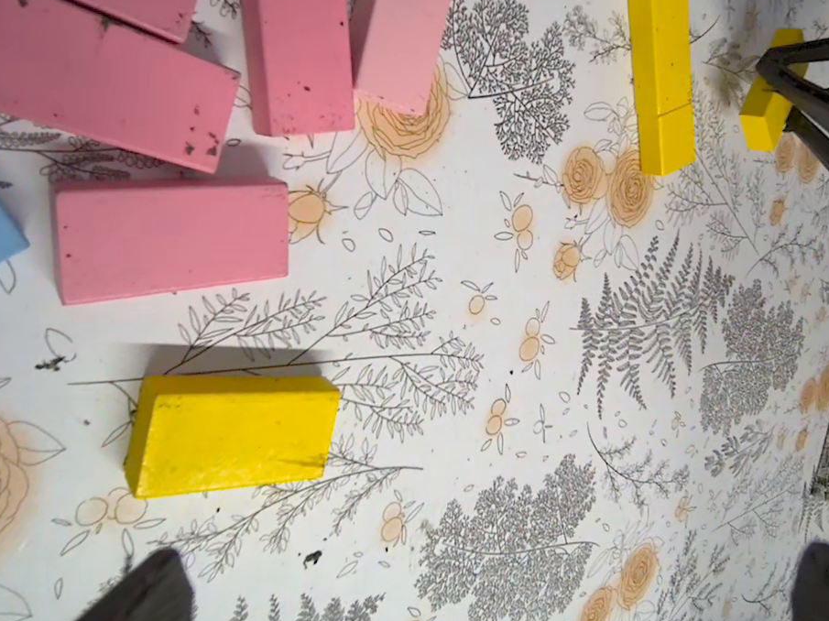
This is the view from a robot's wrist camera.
Moving the lone yellow block at column 234, row 435 toward the small yellow block at column 769, row 114: is that a move to the left or to the right in this view?
Right
Does the width of the lone yellow block at column 234, row 435 exceed 2 centimeters?
Yes
For the small yellow block at column 769, row 114 to reach the lone yellow block at column 234, row 435, which depth direction relative to the camera is needed: farther or closer?
Closer
